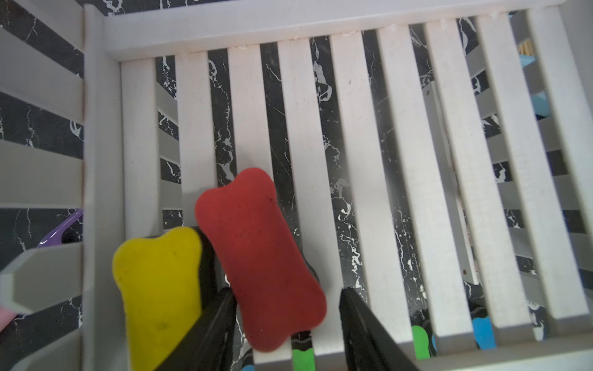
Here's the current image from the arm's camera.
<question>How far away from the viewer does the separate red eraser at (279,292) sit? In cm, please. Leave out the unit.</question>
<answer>8.8</answer>
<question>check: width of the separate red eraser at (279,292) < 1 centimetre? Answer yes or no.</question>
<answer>no</answer>
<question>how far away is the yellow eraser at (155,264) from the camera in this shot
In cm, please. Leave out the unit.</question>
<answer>8.9</answer>
